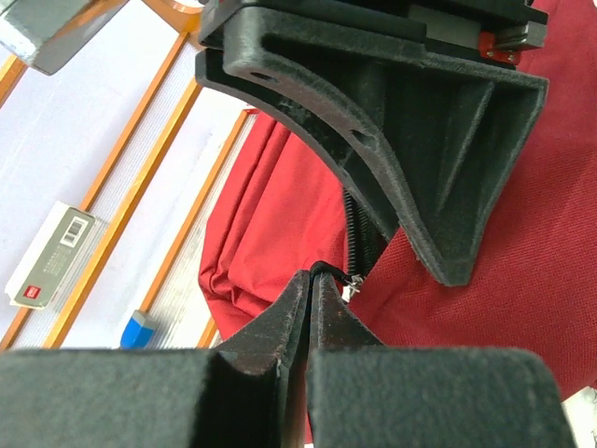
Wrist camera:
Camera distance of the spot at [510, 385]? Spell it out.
thirty-one millimetres

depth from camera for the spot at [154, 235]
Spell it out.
six hundred ninety-one millimetres

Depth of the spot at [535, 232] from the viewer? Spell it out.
one hundred fifty-eight millimetres

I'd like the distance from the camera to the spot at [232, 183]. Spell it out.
four hundred thirty-three millimetres

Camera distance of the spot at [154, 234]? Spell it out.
six hundred ninety-one millimetres

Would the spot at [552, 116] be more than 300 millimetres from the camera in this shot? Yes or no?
no

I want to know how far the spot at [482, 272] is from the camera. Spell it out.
one hundred fifty-eight millimetres

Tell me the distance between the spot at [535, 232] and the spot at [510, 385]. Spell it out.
one hundred fifty-two millimetres

